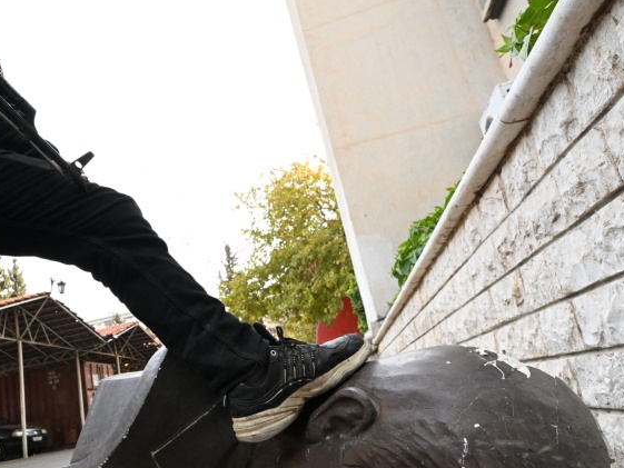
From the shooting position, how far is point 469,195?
2.76m

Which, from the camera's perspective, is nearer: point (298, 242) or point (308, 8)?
point (308, 8)

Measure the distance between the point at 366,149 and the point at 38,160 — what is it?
6.25 meters

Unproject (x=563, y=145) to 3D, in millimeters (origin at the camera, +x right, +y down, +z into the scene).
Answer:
(653, -234, 1756)

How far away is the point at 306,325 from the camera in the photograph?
55.9ft

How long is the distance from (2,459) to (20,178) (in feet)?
56.7

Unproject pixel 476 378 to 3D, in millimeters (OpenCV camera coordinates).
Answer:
(323, 294, 1293)

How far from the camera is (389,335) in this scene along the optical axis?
657 cm

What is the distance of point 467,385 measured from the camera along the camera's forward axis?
1.28 m

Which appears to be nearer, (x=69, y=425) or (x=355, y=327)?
(x=355, y=327)

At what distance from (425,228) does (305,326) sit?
40.4 ft

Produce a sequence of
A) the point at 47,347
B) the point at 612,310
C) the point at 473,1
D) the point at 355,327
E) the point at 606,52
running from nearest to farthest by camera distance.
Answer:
the point at 606,52
the point at 612,310
the point at 473,1
the point at 355,327
the point at 47,347

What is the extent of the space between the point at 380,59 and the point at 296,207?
8.46 m

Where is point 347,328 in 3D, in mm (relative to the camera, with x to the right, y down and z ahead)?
(771, 2247, 14661)

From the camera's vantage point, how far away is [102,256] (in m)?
1.41

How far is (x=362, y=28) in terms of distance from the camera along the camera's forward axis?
7833 mm

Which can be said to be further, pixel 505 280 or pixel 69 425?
pixel 69 425

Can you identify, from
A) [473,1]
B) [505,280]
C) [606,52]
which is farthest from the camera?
[473,1]

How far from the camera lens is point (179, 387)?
1.45 metres

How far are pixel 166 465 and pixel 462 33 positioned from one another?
709cm

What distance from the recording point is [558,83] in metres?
1.71

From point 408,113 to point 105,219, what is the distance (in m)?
6.45

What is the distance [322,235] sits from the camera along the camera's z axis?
577 inches
